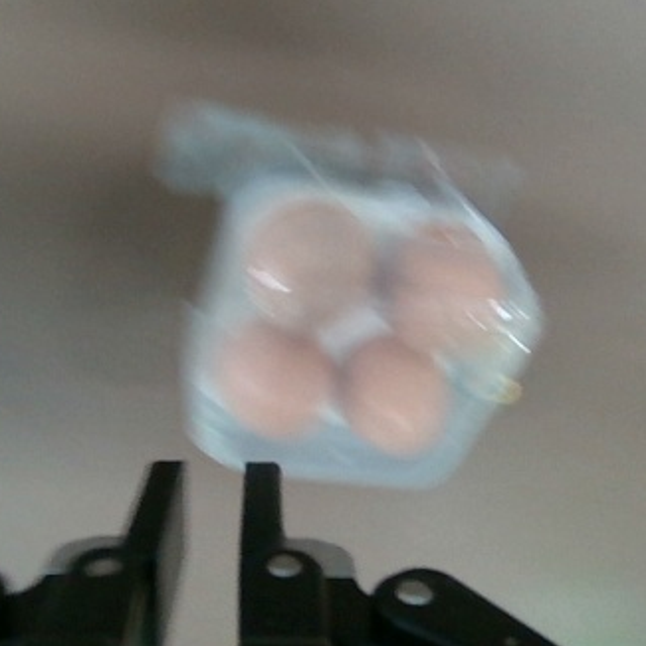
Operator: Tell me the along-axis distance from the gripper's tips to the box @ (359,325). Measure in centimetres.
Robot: Approx. 12 centimetres.
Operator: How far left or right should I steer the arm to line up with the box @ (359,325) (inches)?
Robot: Close to 2 inches to the right.
